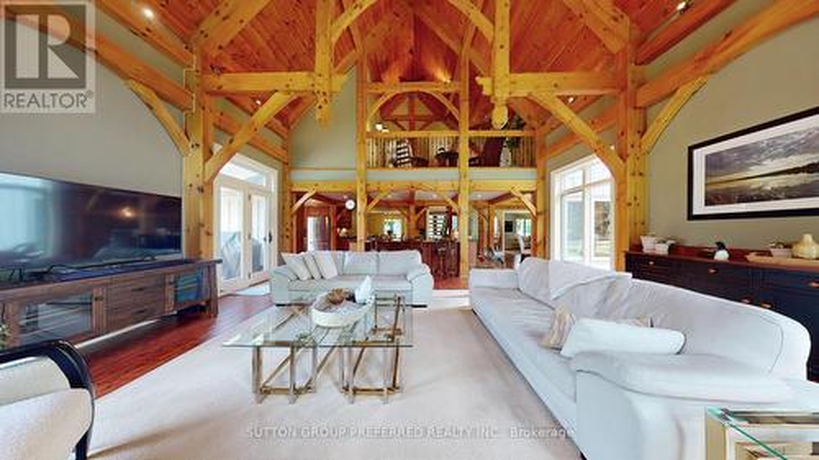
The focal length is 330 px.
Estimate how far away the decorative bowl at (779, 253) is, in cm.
253.5
